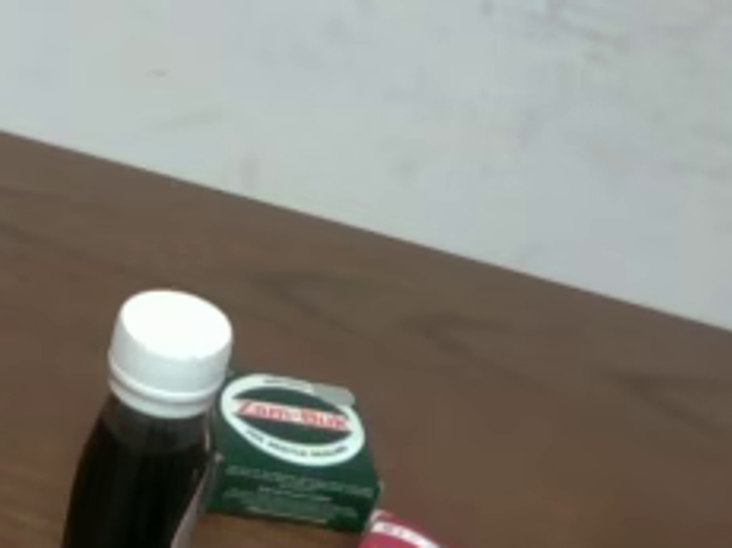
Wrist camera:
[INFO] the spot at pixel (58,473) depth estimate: 360 millimeters.
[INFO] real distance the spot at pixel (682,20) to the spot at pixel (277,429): 339 millimeters.
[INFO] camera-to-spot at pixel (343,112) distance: 604 millimeters.
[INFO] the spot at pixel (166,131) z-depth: 612 millimeters.
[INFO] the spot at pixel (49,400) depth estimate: 397 millimeters.
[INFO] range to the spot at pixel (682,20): 576 millimeters.
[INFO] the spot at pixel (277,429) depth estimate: 373 millimeters.
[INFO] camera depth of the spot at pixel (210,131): 611 millimeters.
